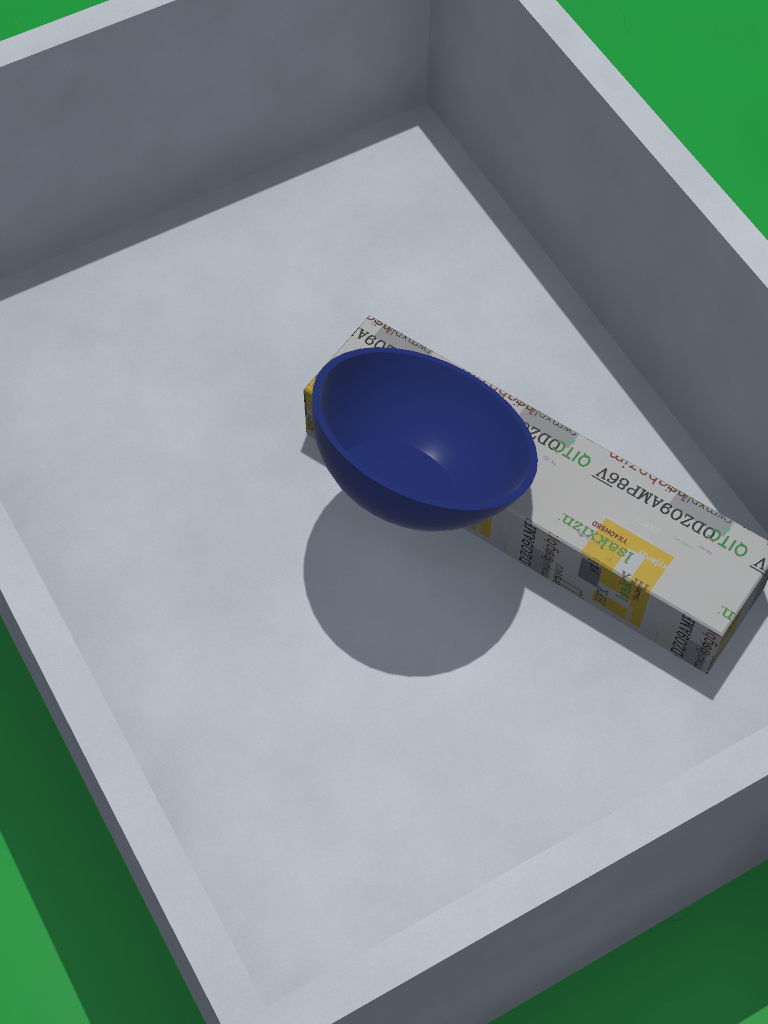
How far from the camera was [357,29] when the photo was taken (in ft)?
2.411

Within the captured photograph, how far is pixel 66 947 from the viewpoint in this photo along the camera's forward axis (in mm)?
592

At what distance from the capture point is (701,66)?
2.677 ft

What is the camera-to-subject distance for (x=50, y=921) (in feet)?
1.959

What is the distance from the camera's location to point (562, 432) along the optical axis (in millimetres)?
660

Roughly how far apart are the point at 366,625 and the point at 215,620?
2.36 inches

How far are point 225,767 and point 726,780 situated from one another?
0.207m

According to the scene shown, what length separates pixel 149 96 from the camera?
70.2 centimetres

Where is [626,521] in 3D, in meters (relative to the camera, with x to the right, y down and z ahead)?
(0.094, 0.004, 0.640)

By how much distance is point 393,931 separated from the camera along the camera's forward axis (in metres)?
0.592

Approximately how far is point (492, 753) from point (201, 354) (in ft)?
0.727

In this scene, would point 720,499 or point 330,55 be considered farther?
point 330,55

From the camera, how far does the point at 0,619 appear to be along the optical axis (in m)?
0.659

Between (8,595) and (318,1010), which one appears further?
(8,595)

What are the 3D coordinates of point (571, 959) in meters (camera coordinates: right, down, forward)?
(0.064, 0.153, 0.566)

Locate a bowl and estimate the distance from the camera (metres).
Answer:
[419, 439], 0.654 metres

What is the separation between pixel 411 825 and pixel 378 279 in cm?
25.7

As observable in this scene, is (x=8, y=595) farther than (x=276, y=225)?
No
